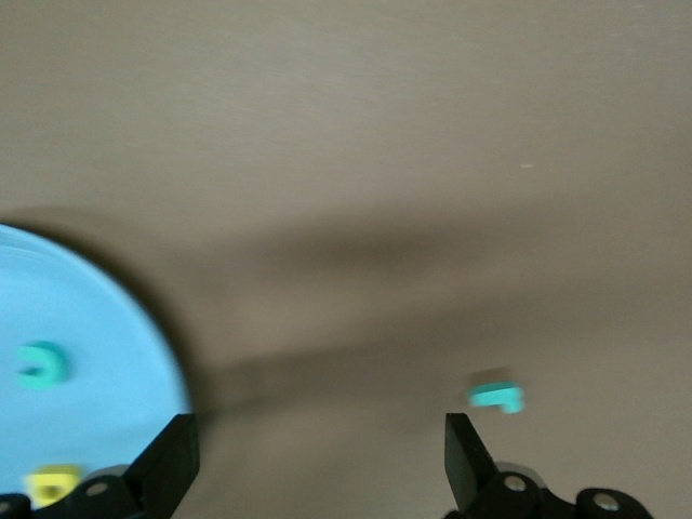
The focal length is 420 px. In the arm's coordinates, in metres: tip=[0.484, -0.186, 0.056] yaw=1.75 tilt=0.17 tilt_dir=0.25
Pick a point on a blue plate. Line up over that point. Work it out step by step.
Blue plate: pixel (92, 384)
Going straight down, the gripper lands at: (328, 349)
Offset right in the picture ~ -0.126 m
Offset up in the picture ~ -0.013 m
Picture right, in the arm's axes = (cos(yaw), sin(yaw)) = (cos(1.75), sin(1.75)) = (-0.178, 0.984)
Picture up, in the arm's axes = (-sin(yaw), cos(yaw)) = (-0.984, -0.178)
Move = offset right * picture right + offset up * picture up = -0.126 * (-0.178, 0.984) + (-0.013) * (-0.984, -0.178) = (0.035, -0.122) m
New position = tip + move = (0.484, -0.186) + (0.035, -0.122) = (0.519, -0.308) m
Length of the move = sqrt(0.035**2 + (-0.122)**2) = 0.127 m
Lined up before moving (within 0.02 m)? 0.127 >= 0.02, so no
